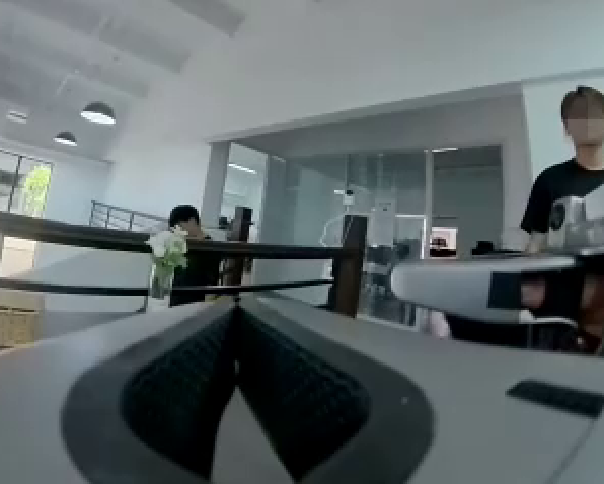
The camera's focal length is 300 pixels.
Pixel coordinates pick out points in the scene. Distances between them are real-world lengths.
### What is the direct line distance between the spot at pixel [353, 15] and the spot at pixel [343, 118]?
Approximately 3 ft.

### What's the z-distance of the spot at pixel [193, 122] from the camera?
About 13 ft.

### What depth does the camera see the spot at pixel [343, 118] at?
The depth is 9 ft.

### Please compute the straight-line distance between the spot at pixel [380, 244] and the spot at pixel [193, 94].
It comes to 11 ft.

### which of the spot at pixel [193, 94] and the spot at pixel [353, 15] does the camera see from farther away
My answer is the spot at pixel [193, 94].

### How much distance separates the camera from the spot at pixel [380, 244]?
Somewhere near 14 ft.

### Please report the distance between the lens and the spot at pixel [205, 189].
Looks like 13 ft.

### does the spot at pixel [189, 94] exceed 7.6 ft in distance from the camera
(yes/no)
Yes.

